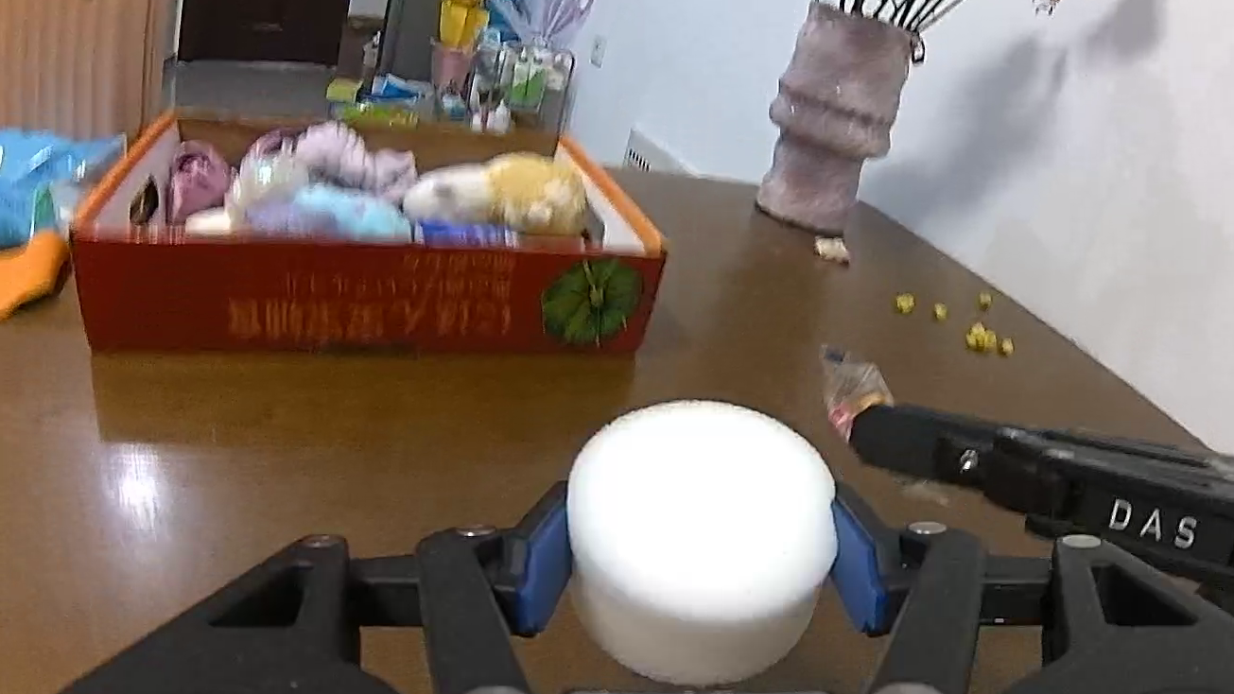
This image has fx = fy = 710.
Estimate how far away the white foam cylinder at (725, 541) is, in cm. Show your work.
Real span: about 5.0 cm
Edges: (571, 550), (837, 536)
Span in pixels = sqrt((837 - 571)^2 + (550 - 536)^2) = 266 px
Distance = focal length * real span / span in pixels = 710 * 5.0 / 266 = 13.3 cm
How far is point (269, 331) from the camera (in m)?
0.307
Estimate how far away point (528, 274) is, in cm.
35.4
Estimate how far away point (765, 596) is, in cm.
11.9
